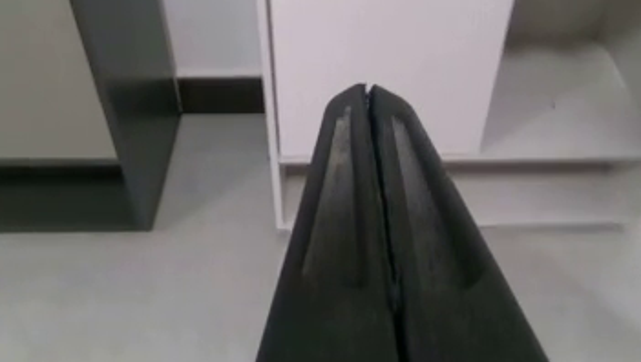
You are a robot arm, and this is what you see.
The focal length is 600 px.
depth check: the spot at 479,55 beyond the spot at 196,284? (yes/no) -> No.
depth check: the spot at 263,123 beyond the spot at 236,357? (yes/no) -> Yes.
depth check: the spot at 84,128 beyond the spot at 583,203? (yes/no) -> No.
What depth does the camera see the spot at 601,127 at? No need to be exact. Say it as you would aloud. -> Seventy-six centimetres.
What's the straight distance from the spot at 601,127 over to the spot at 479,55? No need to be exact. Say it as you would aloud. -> Twenty-four centimetres.
